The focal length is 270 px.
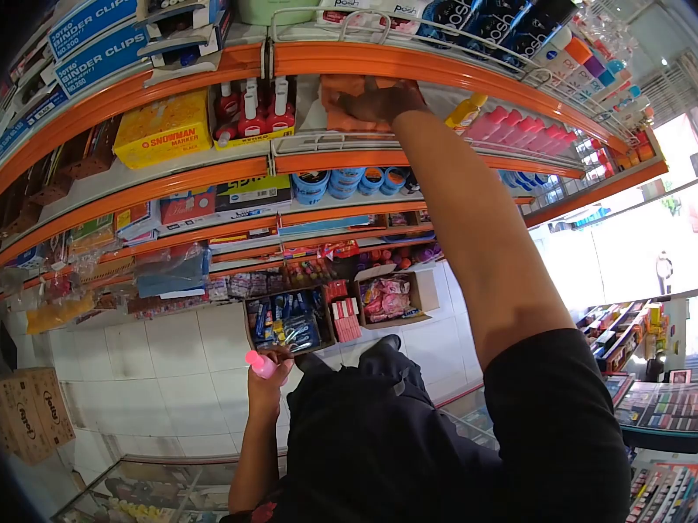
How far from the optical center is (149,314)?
1203 mm

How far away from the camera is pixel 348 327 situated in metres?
1.24

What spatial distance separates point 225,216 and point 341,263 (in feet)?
3.04

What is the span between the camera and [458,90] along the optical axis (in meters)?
0.47

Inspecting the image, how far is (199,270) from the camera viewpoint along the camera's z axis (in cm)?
70.2

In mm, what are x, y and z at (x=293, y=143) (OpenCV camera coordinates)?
(-85, -176, 368)

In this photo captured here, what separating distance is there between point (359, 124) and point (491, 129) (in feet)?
0.75

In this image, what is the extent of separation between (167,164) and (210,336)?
1517 mm

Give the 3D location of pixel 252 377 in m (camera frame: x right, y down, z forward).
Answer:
(-0.181, 0.211, 0.440)

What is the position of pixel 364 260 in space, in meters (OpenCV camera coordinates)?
(0.077, -0.006, 1.377)

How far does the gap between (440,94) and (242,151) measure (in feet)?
1.35

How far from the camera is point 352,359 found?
1.51 meters

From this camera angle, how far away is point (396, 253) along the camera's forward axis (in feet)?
4.67

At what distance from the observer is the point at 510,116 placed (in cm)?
35.5

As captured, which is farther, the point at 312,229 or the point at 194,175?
the point at 312,229

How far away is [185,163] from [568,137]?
0.77 m

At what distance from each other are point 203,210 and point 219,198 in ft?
0.19

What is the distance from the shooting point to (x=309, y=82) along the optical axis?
415 millimetres

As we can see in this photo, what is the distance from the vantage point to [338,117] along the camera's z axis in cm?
36.8
